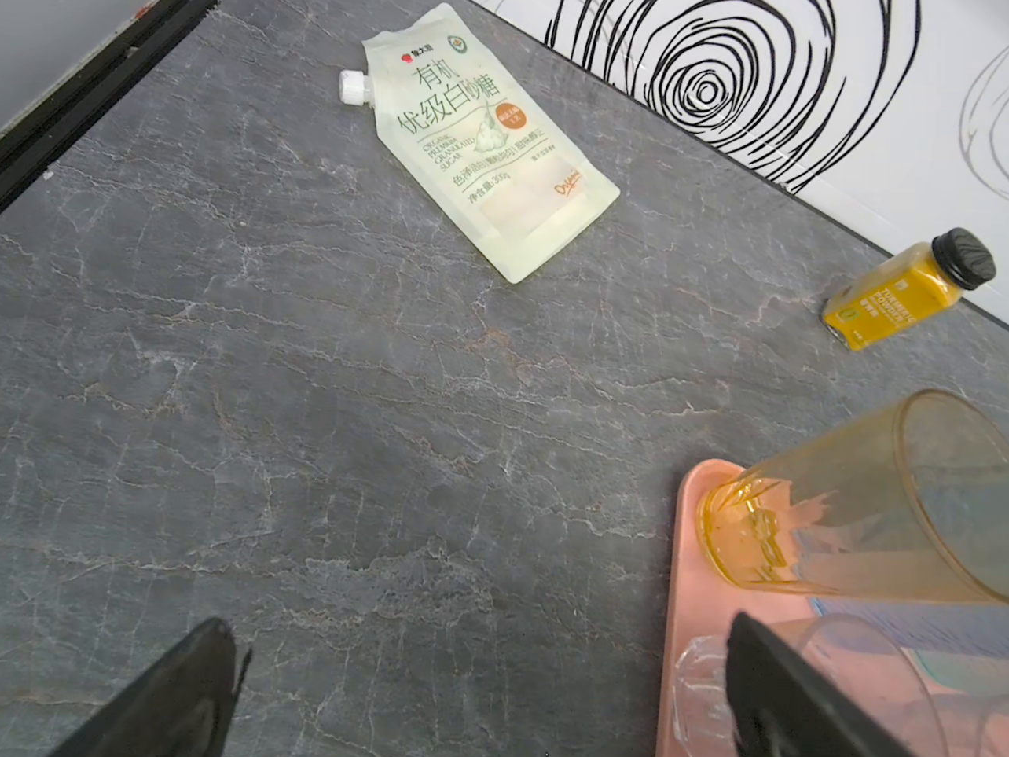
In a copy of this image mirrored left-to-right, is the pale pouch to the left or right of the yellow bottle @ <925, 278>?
right

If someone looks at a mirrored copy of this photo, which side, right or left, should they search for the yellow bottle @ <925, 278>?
left

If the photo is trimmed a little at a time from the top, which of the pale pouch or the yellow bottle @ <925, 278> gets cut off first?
the pale pouch

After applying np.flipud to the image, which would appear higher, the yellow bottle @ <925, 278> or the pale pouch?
the yellow bottle

